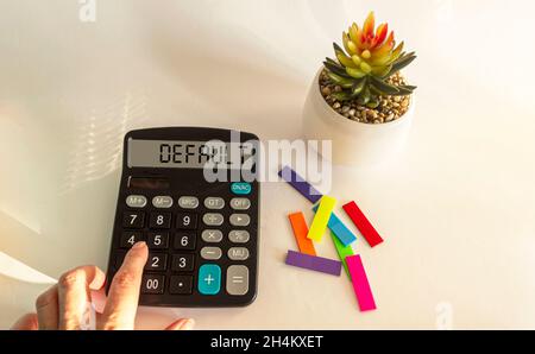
Input: In this picture, how far from the camera is the yellow sticky note at 321,219? A rough figure will do. Tell me briefly.
Output: 62 cm.
Input: Estimate the real-world distance between the white ceramic pot at 353,132 and the green sticky note at 342,252. A rough figure will do. Tell me briefly.
Output: Around 10 cm, point to point.
Input: distance camera the black calculator
A rough figure will do. Tell me briefly.
Output: Approximately 60 cm.
